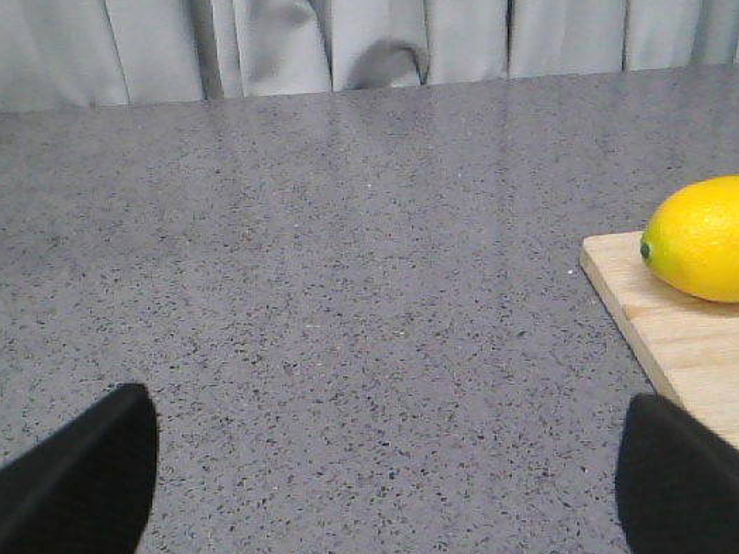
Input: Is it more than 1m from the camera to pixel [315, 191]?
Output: nope
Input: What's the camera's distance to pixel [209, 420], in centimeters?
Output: It's 35.0cm away.
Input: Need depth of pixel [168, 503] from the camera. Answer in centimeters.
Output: It's 31.4cm away.
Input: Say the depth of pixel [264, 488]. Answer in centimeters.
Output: About 31.6cm from the camera.
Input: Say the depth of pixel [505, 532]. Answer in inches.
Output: That's 11.5in.
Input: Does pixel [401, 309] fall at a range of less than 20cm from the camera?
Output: nope
